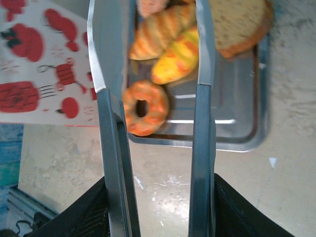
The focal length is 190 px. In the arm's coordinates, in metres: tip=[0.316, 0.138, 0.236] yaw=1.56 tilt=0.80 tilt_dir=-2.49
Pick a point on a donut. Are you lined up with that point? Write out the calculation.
Donut: pixel (144, 107)
Spot straight below the gripper: (243, 153)
Gap right in the image ~ -0.177 m
Gap up in the image ~ 0.085 m
Image right, in the arm's axes = (cos(yaw), sin(yaw)) = (cos(1.56), sin(1.56)) = (0.011, 1.000)
Image up, in the arm's axes = (-sin(yaw), cos(yaw)) = (-1.000, 0.011)
Move = gap right * image right + gap up * image up = -0.177 * (0.011, 1.000) + 0.085 * (-1.000, 0.011) = (-0.087, -0.176) m
New position = tip + move = (0.316, 0.138) + (-0.087, -0.176) = (0.229, -0.038) m
Distance to move = sqrt((-0.087)**2 + (-0.176)**2) = 0.196 m
Lined up (within 0.02 m)? 0.196 >= 0.02, so no
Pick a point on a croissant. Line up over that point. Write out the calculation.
Croissant: pixel (160, 30)
Spot straight below the gripper: (243, 153)
Gap right in the image ~ -0.110 m
Gap up in the image ~ 0.205 m
Image right, in the arm's axes = (cos(yaw), sin(yaw)) = (cos(1.56), sin(1.56)) = (0.011, 1.000)
Image up, in the arm's axes = (-sin(yaw), cos(yaw)) = (-1.000, 0.011)
Move = gap right * image right + gap up * image up = -0.110 * (0.011, 1.000) + 0.205 * (-1.000, 0.011) = (-0.206, -0.108) m
New position = tip + move = (0.316, 0.138) + (-0.206, -0.108) = (0.110, 0.030) m
Distance to move = sqrt((-0.206)**2 + (-0.108)**2) = 0.233 m
Lined up to begin with (within 0.02 m)? 0.233 >= 0.02, so no
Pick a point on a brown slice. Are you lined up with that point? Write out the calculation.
Brown slice: pixel (242, 25)
Spot straight below the gripper: (243, 153)
Gap right in the image ~ 0.015 m
Gap up in the image ~ 0.179 m
Image right, in the arm's axes = (cos(yaw), sin(yaw)) = (cos(1.56), sin(1.56)) = (0.011, 1.000)
Image up, in the arm's axes = (-sin(yaw), cos(yaw)) = (-1.000, 0.011)
Move = gap right * image right + gap up * image up = 0.015 * (0.011, 1.000) + 0.179 * (-1.000, 0.011) = (-0.179, 0.017) m
New position = tip + move = (0.316, 0.138) + (-0.179, 0.017) = (0.137, 0.155) m
Distance to move = sqrt((-0.179)**2 + 0.017**2) = 0.180 m
Lined up (within 0.02 m)? 0.180 >= 0.02, so no
